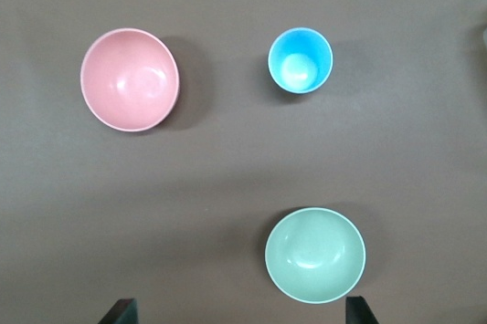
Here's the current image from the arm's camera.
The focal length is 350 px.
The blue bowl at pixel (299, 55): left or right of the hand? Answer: right
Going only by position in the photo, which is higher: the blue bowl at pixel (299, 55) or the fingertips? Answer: the blue bowl at pixel (299, 55)
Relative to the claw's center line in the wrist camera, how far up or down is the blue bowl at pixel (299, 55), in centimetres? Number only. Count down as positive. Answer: -18.5
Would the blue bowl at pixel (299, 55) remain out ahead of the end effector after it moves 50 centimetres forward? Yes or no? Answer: no
